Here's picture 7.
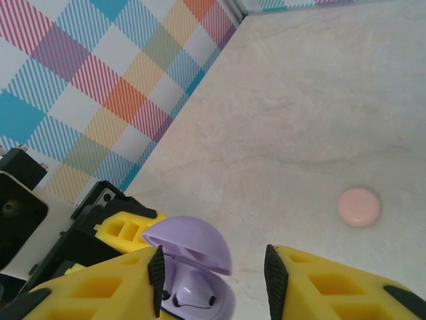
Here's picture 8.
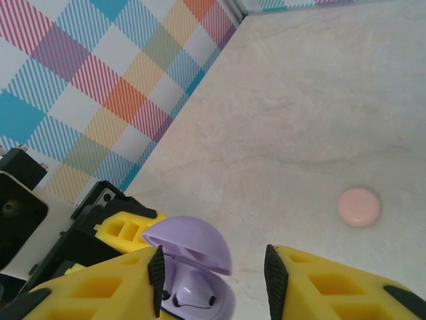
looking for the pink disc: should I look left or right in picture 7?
Right
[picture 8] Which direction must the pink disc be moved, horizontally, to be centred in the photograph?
Left
